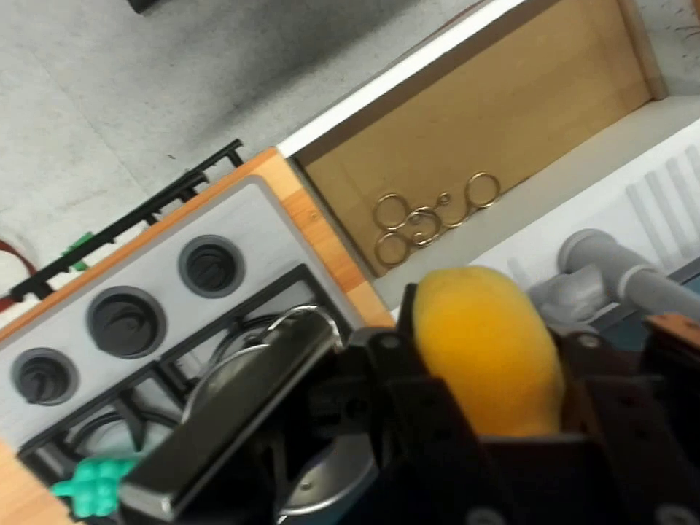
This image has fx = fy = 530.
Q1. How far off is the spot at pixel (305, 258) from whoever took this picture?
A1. 15.9 in

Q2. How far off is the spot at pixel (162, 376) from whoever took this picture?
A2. 16.2 in

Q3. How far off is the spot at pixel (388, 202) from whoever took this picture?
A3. 19.8 in

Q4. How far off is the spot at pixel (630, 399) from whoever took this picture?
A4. 3.9 in

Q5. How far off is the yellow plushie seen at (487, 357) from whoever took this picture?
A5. 5.2 in

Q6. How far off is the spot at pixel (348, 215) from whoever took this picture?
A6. 19.7 in

